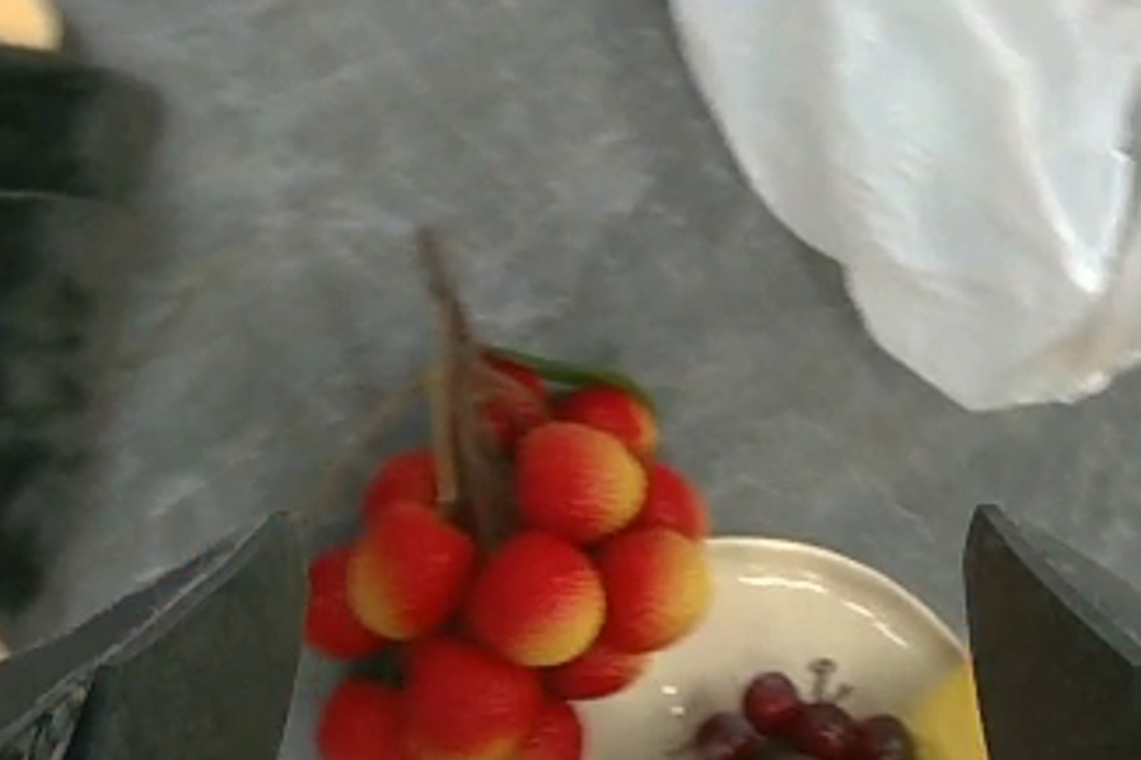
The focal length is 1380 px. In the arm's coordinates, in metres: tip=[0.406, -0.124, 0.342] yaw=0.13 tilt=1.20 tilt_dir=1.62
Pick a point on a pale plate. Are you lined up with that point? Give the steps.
Pale plate: pixel (810, 614)
Spot straight below the gripper: (465, 715)
Error right in the image: about 0.124 m
Error up in the image: about 0.040 m
Image right, in the arm's axes = (cos(yaw), sin(yaw)) = (cos(0.13), sin(0.13)) = (0.992, 0.130)
Image up, in the arm's axes = (-sin(yaw), cos(yaw)) = (-0.130, 0.992)
Move = error right * image right + error up * image up = 0.124 * (0.992, 0.130) + 0.040 * (-0.130, 0.992) = (0.118, 0.056) m
Target = tip + move = (0.406, -0.124) + (0.118, 0.056) = (0.524, -0.068) m
Length of the move = sqrt(0.118^2 + 0.056^2) = 0.131 m
Lined up (within 0.02 m)? 0.131 >= 0.02, so no
